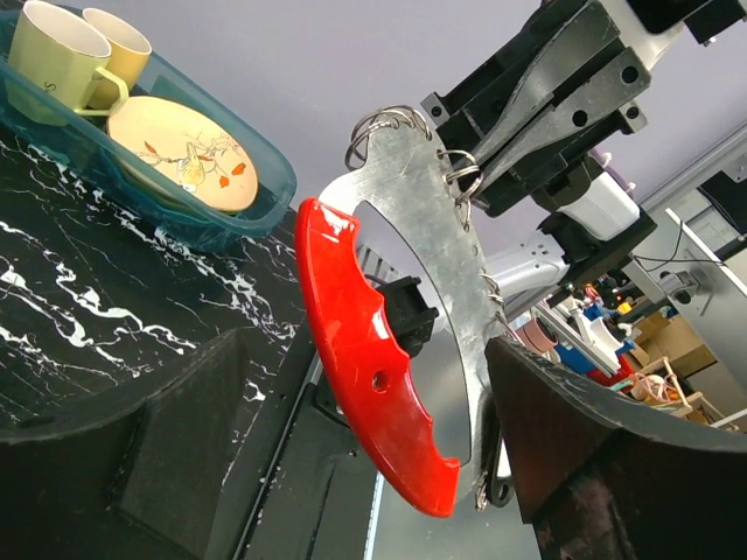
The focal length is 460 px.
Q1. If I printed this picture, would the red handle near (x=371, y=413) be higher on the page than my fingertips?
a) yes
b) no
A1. b

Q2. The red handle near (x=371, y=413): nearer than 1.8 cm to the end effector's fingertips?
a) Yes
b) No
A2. b

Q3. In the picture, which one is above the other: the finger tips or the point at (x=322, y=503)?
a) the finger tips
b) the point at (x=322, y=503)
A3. a

